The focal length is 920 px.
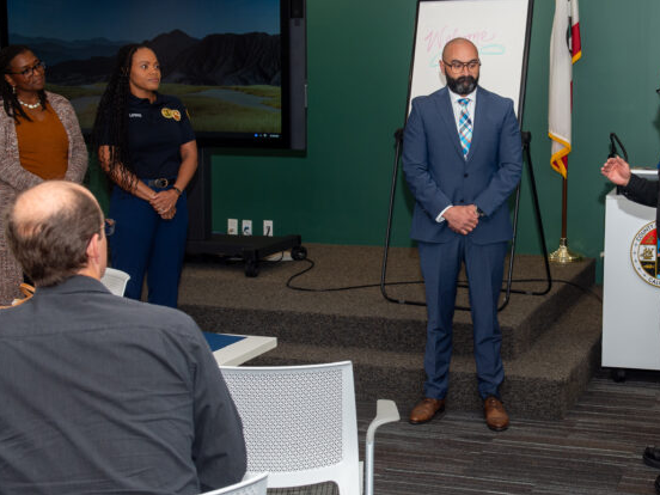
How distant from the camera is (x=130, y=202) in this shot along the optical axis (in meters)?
4.07

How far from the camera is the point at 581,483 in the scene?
3310 mm

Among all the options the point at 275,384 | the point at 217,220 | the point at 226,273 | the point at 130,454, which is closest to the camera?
the point at 130,454

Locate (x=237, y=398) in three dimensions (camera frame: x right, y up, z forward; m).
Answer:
(-0.20, -0.34, 2.06)

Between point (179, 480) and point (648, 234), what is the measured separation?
329cm

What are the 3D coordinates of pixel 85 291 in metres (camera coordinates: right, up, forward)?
(-0.41, -0.07, 1.58)

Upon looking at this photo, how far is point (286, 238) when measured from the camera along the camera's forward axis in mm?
5976

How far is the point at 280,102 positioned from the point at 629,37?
2.25 meters

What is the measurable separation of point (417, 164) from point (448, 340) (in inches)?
30.3

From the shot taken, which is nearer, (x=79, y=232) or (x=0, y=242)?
(x=79, y=232)

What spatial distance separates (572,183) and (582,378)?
6.72 feet

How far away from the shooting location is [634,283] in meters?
4.38

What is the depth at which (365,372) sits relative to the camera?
14.3 ft

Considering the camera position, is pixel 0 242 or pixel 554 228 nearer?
pixel 0 242

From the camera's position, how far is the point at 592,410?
4.11m

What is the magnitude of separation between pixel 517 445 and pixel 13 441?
102 inches

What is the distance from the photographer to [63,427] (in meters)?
1.50

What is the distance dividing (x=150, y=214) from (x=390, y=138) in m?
2.77

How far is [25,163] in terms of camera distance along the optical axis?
4030 mm

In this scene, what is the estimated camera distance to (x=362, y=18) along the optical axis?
6.50 meters

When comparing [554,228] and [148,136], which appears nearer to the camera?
[148,136]

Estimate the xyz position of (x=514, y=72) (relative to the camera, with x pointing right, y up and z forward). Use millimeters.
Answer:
(1011, 959, 5022)

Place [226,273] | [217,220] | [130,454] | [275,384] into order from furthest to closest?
[217,220], [226,273], [275,384], [130,454]
